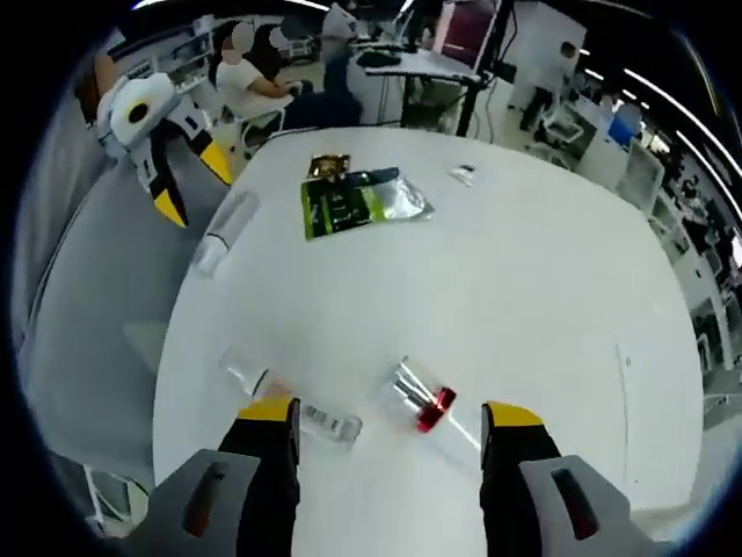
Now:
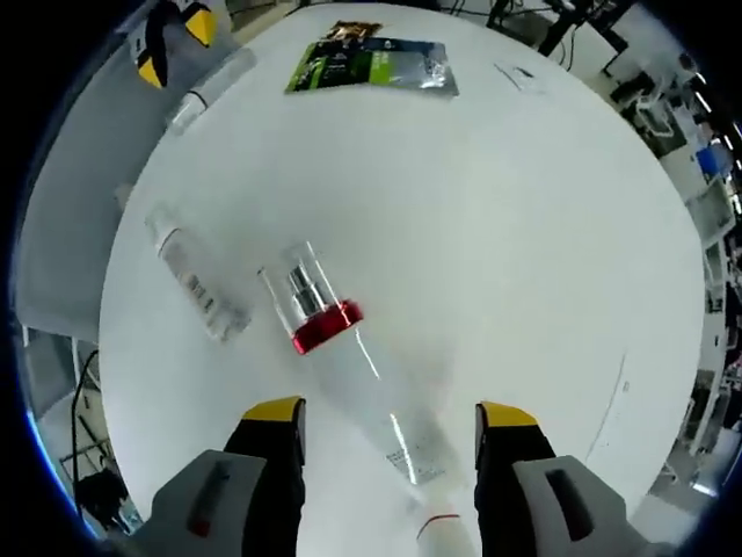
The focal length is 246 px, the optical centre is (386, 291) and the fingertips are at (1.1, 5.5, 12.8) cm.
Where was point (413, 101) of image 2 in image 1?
[408, 228]
